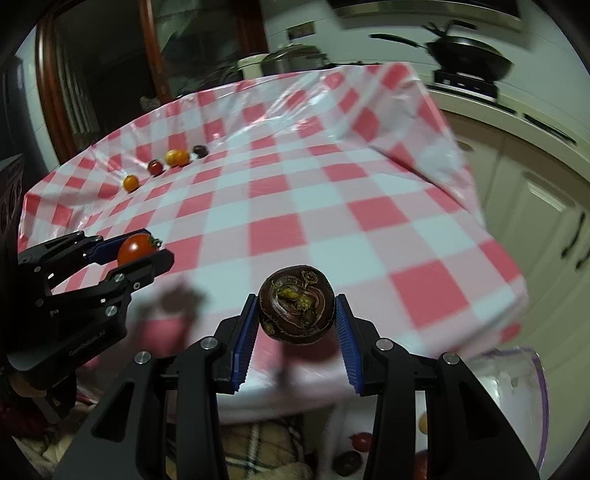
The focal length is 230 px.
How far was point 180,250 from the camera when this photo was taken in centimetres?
23.5

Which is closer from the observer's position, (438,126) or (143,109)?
(438,126)

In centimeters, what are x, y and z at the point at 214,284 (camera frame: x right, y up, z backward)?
(-7.4, -3.5, -19.3)

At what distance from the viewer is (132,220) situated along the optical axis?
0.317 metres

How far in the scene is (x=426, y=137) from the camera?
0.824 feet

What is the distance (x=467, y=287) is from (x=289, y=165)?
1.013 feet

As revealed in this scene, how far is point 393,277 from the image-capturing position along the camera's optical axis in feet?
0.562

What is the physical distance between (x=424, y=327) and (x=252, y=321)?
0.392 feet

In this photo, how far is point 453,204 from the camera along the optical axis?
22.8cm

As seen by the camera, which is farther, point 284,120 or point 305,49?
point 305,49

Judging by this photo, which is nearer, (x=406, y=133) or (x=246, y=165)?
(x=406, y=133)

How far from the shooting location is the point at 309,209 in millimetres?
255

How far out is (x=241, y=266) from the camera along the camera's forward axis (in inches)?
8.06

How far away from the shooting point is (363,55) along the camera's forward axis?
819mm

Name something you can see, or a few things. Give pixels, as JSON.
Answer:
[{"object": "dark water chestnut", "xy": [297, 305]}]

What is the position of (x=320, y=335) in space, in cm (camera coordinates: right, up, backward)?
(1.2, -4.4, -10.4)

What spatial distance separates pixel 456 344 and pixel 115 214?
1.866 ft

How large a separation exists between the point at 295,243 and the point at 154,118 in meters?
0.571
